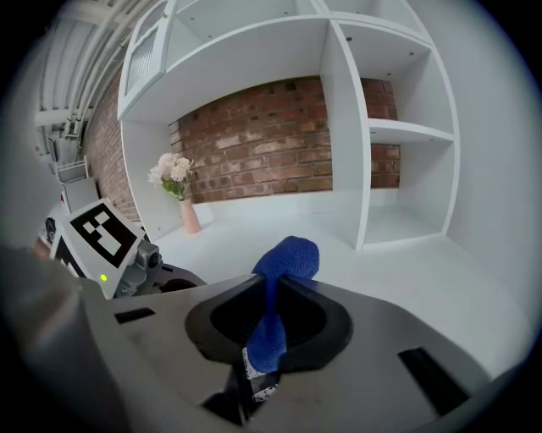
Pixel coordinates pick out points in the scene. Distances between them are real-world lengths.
Question: Determine the distance from the point at column 198, row 136 to the point at column 190, row 208.
Answer: They're about 371 millimeters apart.

Question: Are the camera and the point at column 179, row 254 separated by more than 680 millimeters?
Answer: no

Question: Out of the point at column 323, row 154 and the point at column 273, row 325, which one is the farther away?
Answer: My answer is the point at column 323, row 154.

Question: In this picture, how far from the camera is the point at column 190, row 208?
Answer: The camera is 427 millimeters from the point at column 190, row 208.

Question: I'd like the distance from the camera to the point at column 198, row 136.
Answer: The point at column 198, row 136 sits about 519 millimeters away.

Question: distance from camera to the point at column 352, row 167?
Answer: Looks like 235 millimeters.

Question: Where along the depth axis is the point at column 350, row 183, counting from the camera?
Answer: I'd say 260 millimeters.

